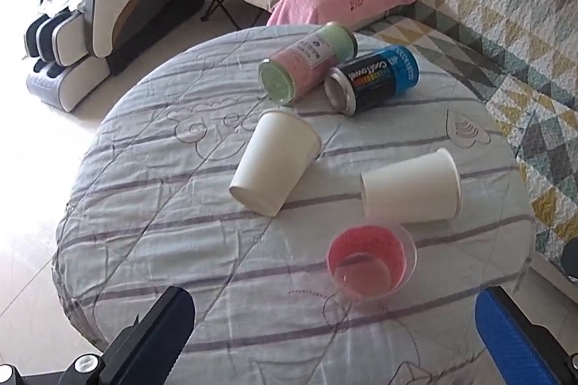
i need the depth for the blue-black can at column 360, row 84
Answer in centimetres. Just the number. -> 38.4
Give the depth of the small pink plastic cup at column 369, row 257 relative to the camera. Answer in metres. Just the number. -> 0.317
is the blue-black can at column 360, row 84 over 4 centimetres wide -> Yes.
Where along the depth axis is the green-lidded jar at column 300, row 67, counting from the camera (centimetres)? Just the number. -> 39.0
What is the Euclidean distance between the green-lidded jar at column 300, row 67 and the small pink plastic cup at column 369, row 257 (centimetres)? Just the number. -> 23.1
